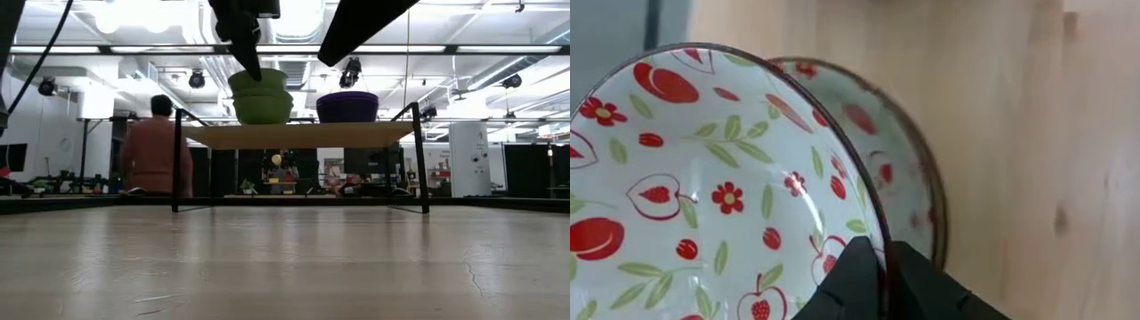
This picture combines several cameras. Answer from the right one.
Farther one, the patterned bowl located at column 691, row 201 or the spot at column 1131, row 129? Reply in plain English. the spot at column 1131, row 129
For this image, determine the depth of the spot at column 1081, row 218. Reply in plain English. Somewhere near 30.3 cm.
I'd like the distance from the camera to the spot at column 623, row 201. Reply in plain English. The depth is 15.0 cm.
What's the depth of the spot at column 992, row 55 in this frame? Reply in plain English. I'd estimate 33.9 cm.
